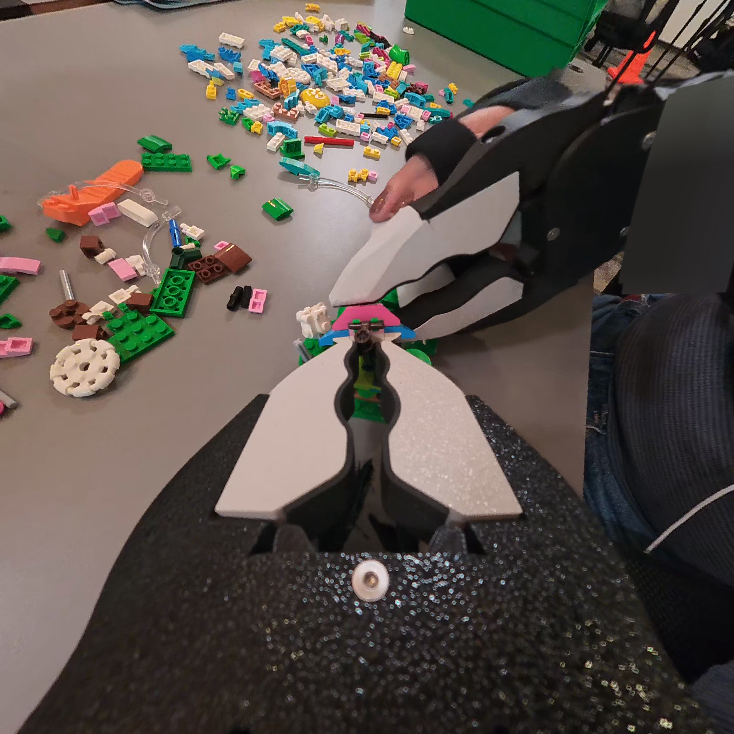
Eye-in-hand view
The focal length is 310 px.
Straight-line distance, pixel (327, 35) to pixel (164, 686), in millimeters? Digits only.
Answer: 630
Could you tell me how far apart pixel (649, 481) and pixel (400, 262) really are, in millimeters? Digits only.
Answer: 285
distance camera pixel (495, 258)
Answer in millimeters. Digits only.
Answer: 156
